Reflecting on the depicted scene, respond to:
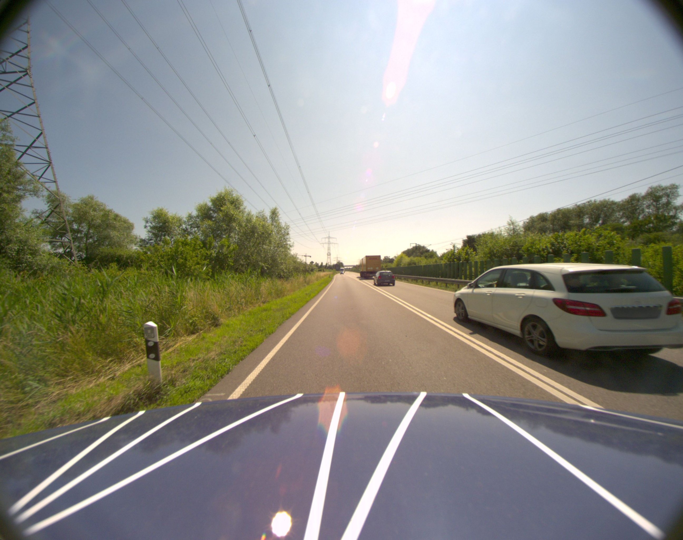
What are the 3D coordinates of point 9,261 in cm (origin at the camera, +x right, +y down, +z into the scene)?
(-1909, -61, 1372)

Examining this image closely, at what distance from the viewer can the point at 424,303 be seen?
11.3 metres

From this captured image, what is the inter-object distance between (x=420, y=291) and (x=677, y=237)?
35.3m

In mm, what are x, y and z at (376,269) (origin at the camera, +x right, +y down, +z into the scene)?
(5531, -463, 38761)

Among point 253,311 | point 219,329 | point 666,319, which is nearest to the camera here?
point 666,319

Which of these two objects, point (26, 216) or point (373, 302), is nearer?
point (373, 302)

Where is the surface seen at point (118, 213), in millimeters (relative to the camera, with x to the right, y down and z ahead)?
(-31146, -8197, 33275)

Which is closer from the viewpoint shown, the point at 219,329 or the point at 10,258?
the point at 219,329

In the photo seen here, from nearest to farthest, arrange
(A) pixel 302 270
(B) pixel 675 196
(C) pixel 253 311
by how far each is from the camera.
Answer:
(C) pixel 253 311 → (A) pixel 302 270 → (B) pixel 675 196

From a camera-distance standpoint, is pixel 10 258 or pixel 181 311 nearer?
pixel 181 311

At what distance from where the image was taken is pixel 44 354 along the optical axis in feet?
12.0

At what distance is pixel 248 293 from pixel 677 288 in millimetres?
11382

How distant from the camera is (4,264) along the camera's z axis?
1324 cm

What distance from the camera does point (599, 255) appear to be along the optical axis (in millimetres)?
9990

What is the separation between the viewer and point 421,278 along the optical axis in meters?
24.2

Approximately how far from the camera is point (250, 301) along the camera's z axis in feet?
35.7

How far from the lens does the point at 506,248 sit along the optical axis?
15807 mm

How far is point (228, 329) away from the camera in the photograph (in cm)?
708

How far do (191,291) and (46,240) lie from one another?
18.8 metres

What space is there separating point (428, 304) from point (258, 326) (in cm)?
740

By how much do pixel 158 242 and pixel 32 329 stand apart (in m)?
14.4

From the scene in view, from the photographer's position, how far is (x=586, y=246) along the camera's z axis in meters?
10.6

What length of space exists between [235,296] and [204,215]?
9839 millimetres
